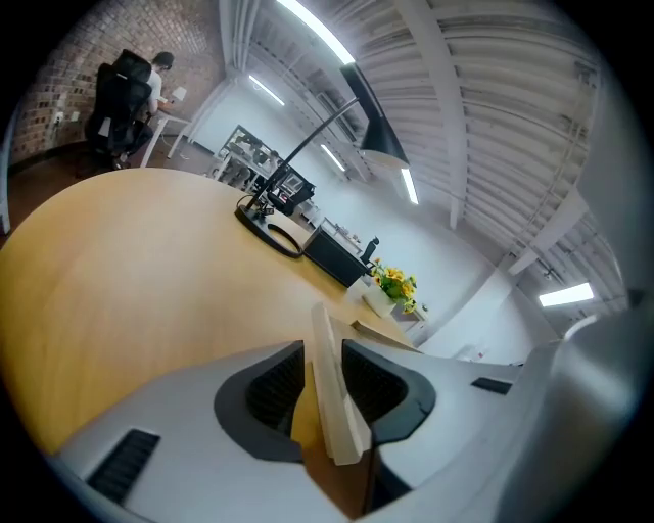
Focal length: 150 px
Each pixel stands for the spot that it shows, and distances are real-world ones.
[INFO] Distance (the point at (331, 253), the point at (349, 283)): 5.2 inches
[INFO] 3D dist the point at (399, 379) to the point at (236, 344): 6.0 inches
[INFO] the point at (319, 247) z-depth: 18.7 inches
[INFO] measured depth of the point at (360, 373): 3.1 inches
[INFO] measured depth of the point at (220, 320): 5.5 inches
